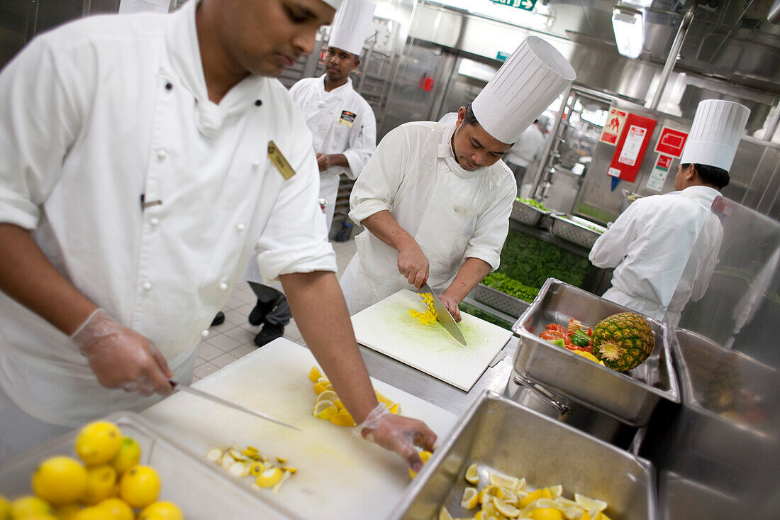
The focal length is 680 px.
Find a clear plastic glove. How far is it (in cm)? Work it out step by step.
Position in the image: (122, 356)
Endpoints: (80, 325), (171, 391)
Apparent size = √((171 - 80)² + (391 - 325)²) = 112 px
Actual size ≈ 16.0 cm
Depth = focal length · actual size / apparent size = 680 · 16.0 / 112 = 97.1 cm
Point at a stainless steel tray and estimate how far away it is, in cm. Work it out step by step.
Position in the image: (583, 372)
Endpoints: (522, 313), (678, 401)
Apparent size = √((678 - 522)² + (401 - 313)²) = 179 px
Actual size ≈ 36.1 cm
Depth = focal length · actual size / apparent size = 680 · 36.1 / 179 = 137.1 cm
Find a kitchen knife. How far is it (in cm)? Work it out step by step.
Position in the image: (227, 403)
Endpoints: (168, 381), (301, 429)
Apparent size = √((301 - 168)² + (429 - 381)²) = 141 px
Actual size ≈ 21.2 cm
Depth = focal length · actual size / apparent size = 680 · 21.2 / 141 = 102.2 cm
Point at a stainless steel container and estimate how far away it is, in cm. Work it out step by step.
Position in the image: (528, 460)
Endpoints: (430, 460), (652, 469)
Apparent size = √((652 - 430)² + (469 - 460)²) = 222 px
Actual size ≈ 40.1 cm
Depth = focal length · actual size / apparent size = 680 · 40.1 / 222 = 122.8 cm
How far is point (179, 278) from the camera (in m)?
1.090
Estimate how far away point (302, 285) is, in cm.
120.2
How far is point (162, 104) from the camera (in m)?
1.024
